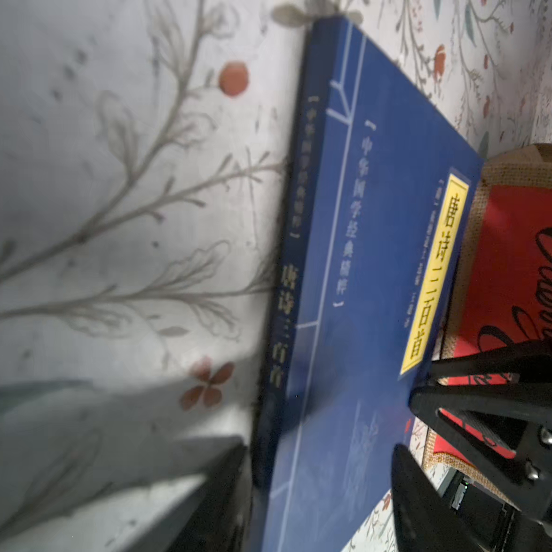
**Is the claim 'the blue book at x=386, y=169 is nearer the camera than the yellow title label at x=458, y=189' false?**
no

**A robot must reject the incorrect claim about distance to the camera. Which does it reject: the yellow title label at x=458, y=189 is nearer or the blue book at x=386, y=169 is nearer?**
the yellow title label is nearer

